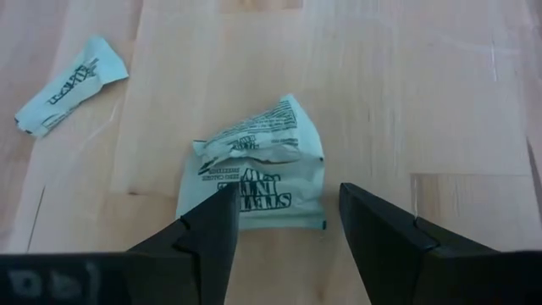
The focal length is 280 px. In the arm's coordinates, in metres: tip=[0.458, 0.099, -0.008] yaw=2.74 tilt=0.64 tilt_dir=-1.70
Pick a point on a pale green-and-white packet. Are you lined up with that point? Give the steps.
Pale green-and-white packet: at (254, 174)
Going straight down, the gripper lands at: (296, 197)
Error right in the image: about -0.016 m
Error up in the image: about 0.009 m
Image right, in the arm's axes = (cos(yaw), sin(yaw)) = (cos(2.74), sin(2.74)) = (-0.920, 0.391)
Image up, in the arm's axes = (-sin(yaw), cos(yaw)) = (-0.391, -0.920)
Move = error right * image right + error up * image up = -0.016 * (-0.920, 0.391) + 0.009 * (-0.391, -0.920) = (0.011, -0.015) m
Target = tip + move = (0.458, 0.099) + (0.011, -0.015) = (0.469, 0.084) m
Distance to move = sqrt(0.011^2 + (-0.015)^2) = 0.019 m
Lined up (within 0.02 m)? 0.019 < 0.02, so yes
